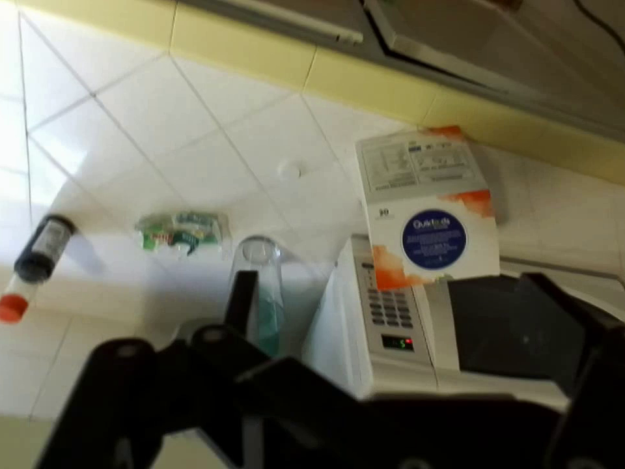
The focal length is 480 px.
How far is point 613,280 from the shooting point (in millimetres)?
810

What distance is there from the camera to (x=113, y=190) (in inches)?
26.18

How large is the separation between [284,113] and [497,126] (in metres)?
0.27

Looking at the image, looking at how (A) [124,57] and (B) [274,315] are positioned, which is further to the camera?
(B) [274,315]

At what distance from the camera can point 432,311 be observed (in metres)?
0.60

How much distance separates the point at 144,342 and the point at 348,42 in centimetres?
58.3

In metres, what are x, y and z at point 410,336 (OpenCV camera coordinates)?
(0.117, 0.122, 0.576)

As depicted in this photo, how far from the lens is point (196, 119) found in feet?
1.97

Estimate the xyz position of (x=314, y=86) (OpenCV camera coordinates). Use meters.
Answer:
(0.002, -0.178, 0.577)

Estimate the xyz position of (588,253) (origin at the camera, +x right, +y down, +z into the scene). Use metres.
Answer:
(0.436, 0.031, 0.774)

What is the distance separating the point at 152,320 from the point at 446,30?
70.6 cm

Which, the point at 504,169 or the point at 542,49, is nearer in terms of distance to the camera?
the point at 504,169

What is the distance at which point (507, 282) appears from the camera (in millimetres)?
722

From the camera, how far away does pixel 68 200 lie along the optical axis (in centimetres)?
67.6

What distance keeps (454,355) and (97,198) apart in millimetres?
522

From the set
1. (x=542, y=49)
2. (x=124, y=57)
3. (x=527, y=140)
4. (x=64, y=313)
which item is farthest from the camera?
(x=542, y=49)

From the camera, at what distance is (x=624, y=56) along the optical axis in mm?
926

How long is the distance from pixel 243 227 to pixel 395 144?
256 mm

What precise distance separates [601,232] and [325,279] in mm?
428

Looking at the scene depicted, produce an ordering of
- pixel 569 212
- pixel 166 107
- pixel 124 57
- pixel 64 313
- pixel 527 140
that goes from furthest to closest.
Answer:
1. pixel 64 313
2. pixel 569 212
3. pixel 527 140
4. pixel 166 107
5. pixel 124 57

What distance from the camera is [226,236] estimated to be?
724 millimetres

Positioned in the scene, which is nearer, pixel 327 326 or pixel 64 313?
pixel 327 326

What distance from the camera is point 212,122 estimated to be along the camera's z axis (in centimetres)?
60.3
